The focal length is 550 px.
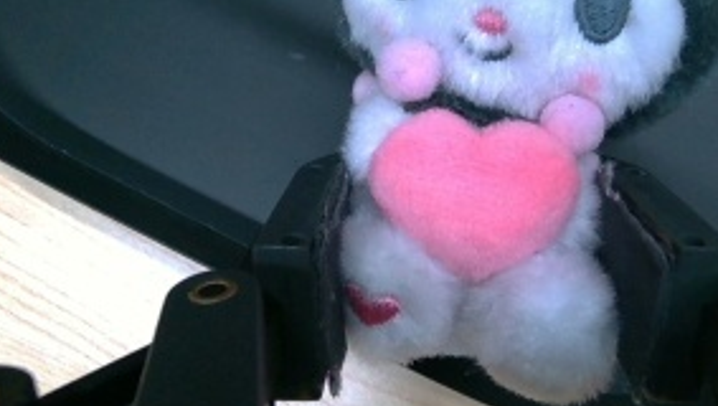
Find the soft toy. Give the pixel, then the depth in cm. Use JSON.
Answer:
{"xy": [483, 163], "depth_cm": 7.6}

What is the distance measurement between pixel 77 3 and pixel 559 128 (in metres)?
0.158

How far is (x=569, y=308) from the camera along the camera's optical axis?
0.247 ft

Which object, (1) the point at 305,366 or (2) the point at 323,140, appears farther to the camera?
(2) the point at 323,140

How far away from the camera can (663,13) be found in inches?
2.77

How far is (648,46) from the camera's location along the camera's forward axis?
0.237ft

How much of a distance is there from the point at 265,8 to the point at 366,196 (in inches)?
3.91

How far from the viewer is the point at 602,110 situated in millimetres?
78

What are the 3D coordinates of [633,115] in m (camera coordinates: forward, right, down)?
(0.081, 0.043, -0.014)

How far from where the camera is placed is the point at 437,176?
77 millimetres

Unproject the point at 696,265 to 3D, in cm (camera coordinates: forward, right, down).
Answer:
(6.7, 4.4, 0.8)

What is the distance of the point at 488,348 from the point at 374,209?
0.027 metres

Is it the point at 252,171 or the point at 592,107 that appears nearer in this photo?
the point at 592,107

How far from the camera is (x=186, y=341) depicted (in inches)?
2.50

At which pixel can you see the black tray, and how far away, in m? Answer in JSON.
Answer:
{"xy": [143, 64], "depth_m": 0.171}

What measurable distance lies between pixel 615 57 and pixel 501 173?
0.023m

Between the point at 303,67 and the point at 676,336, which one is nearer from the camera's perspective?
the point at 676,336

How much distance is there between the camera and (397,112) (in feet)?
0.281

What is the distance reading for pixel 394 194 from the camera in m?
0.080
